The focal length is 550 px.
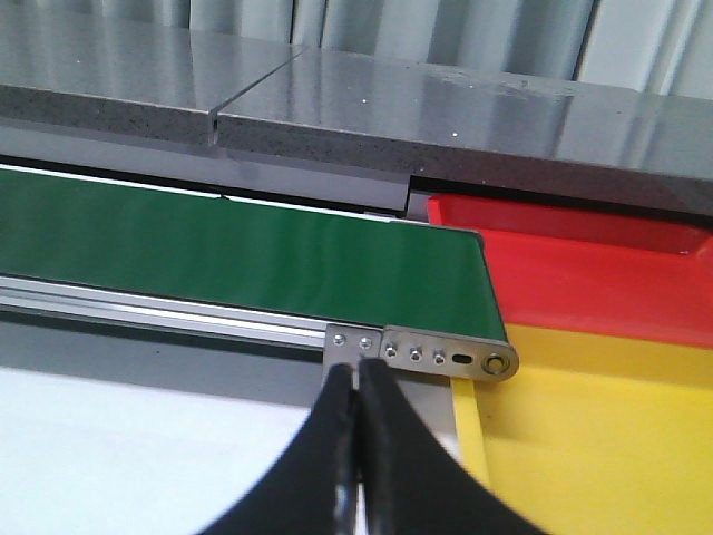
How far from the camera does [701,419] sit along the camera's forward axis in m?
0.382

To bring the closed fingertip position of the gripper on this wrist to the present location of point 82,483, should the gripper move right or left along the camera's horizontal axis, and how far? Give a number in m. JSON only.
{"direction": "left", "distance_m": 0.145}

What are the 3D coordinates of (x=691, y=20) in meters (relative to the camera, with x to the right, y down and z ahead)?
(0.677, -0.468, 1.104)

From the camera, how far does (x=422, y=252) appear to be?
0.415 metres

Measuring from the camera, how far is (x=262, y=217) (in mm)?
435

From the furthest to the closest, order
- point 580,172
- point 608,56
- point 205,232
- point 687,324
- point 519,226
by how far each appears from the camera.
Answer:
point 608,56
point 519,226
point 580,172
point 687,324
point 205,232

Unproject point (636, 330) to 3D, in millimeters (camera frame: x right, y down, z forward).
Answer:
(215, 57, 418)

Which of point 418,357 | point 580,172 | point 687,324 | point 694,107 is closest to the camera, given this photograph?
point 418,357

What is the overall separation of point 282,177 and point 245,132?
0.224ft

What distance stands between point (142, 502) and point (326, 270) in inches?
6.81

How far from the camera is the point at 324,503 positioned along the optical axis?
66 mm

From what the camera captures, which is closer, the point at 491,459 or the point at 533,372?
the point at 491,459

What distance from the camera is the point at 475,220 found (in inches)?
24.90

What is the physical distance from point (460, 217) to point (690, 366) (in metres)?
0.285

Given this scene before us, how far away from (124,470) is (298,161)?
0.401 m

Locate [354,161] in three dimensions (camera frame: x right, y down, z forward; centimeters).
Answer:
(0.2, -10.4, 61.0)

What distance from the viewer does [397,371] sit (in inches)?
15.58

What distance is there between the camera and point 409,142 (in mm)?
595

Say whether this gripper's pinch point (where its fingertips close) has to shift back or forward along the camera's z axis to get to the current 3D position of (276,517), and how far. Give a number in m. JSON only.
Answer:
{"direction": "back", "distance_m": 0.053}

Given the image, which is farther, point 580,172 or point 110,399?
point 580,172

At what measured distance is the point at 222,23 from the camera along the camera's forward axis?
120.1 cm

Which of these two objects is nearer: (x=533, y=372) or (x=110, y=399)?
(x=110, y=399)

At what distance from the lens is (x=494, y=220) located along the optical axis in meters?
0.631

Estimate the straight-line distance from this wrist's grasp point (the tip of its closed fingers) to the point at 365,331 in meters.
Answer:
0.208

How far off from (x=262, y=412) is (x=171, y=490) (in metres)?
0.072

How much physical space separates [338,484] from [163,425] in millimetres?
293

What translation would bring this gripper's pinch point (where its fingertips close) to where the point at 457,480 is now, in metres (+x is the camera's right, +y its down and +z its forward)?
(0.010, -0.003, -0.046)
